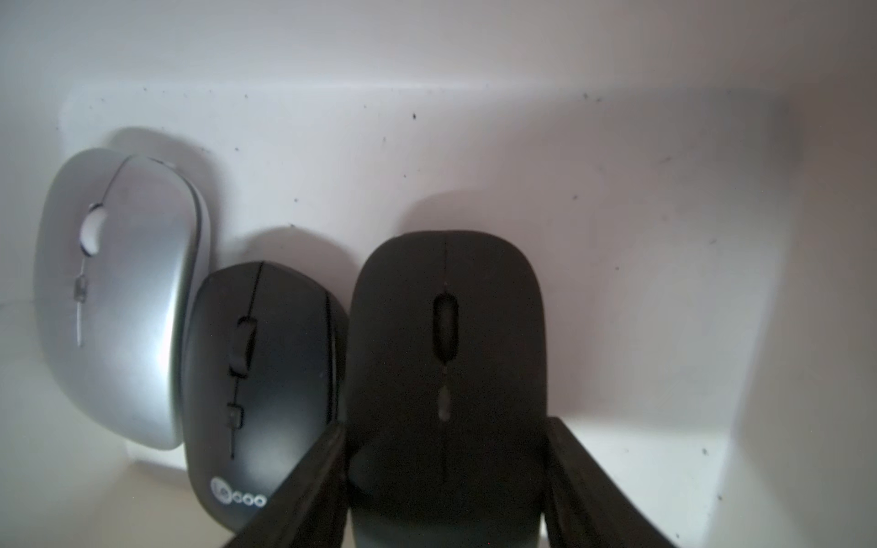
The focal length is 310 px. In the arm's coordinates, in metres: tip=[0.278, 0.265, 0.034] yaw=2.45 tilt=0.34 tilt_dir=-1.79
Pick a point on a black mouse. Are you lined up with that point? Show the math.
Black mouse: at (446, 391)
Going straight down, the gripper lands at: (442, 445)
Gap right in the picture ≈ 0.003 m
Gap up in the picture ≈ 0.023 m
Picture right, in the arm's axes = (cos(yaw), sin(yaw)) = (cos(2.45), sin(2.45)) = (-0.770, 0.638)
Picture up, in the arm's axes = (-sin(yaw), cos(yaw)) = (-0.638, -0.770)
Move = gap right × picture right + gap up × picture up = 0.003 × (-0.770, 0.638) + 0.023 × (-0.638, -0.770) = (-0.017, -0.016) m
Goal = tip + move = (0.278, 0.265) + (-0.017, -0.016) = (0.261, 0.249) m
Distance to move = √((-0.017)² + (-0.016)²) = 0.023 m
Lined up (within 0.02 m)? 0.023 ≥ 0.02, so no
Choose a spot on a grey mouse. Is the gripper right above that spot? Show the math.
Grey mouse: at (123, 240)
Going straight down, the gripper lands at: (442, 445)
Gap right in the picture ≈ -0.105 m
Gap up in the picture ≈ 0.057 m
Picture right, in the arm's axes = (cos(yaw), sin(yaw)) = (cos(2.45), sin(2.45)) = (-0.770, 0.638)
Picture up, in the arm's axes = (-sin(yaw), cos(yaw)) = (-0.638, -0.770)
Move = gap right × picture right + gap up × picture up = -0.105 × (-0.770, 0.638) + 0.057 × (-0.638, -0.770) = (0.044, -0.111) m
Goal = tip + move = (0.278, 0.265) + (0.044, -0.111) = (0.322, 0.154) m
Distance to move = √(0.044² + (-0.111)²) = 0.119 m
Lined up (within 0.02 m)? 0.119 ≥ 0.02, so no
